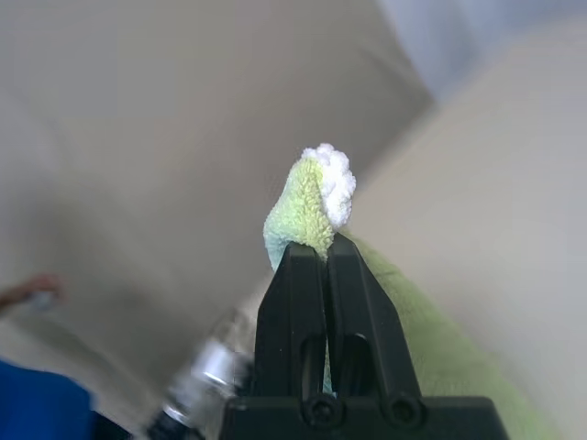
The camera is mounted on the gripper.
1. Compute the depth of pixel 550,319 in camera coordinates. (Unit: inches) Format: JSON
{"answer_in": 15.1}
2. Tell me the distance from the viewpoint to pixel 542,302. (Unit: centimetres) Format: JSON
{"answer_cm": 40.1}
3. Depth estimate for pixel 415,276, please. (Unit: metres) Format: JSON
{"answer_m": 0.555}
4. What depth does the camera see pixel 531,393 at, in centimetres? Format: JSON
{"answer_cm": 35.7}
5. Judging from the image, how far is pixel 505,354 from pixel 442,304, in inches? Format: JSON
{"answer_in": 4.2}
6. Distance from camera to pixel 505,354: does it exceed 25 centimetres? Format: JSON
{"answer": true}
